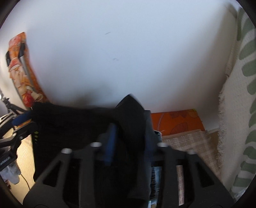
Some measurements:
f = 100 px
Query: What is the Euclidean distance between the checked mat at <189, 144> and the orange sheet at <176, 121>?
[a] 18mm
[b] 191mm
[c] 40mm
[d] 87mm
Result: d
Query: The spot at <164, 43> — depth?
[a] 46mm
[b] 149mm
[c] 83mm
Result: b
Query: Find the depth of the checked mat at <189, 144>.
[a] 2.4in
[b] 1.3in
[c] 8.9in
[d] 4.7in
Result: c
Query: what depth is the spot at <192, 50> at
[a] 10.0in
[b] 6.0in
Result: b
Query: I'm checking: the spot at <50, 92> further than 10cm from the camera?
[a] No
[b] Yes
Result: b
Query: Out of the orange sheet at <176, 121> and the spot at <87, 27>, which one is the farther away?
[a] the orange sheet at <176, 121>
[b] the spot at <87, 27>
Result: a
